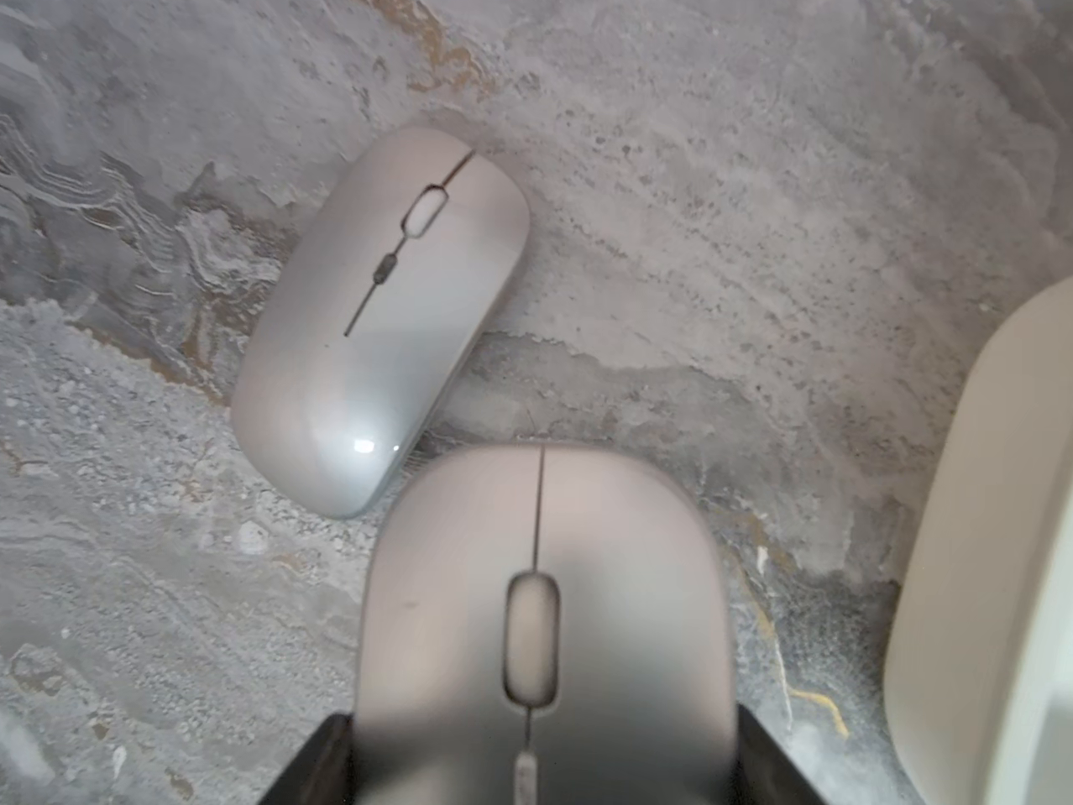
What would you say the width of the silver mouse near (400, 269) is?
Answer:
around 55 millimeters
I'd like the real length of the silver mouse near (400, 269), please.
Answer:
around 104 millimeters
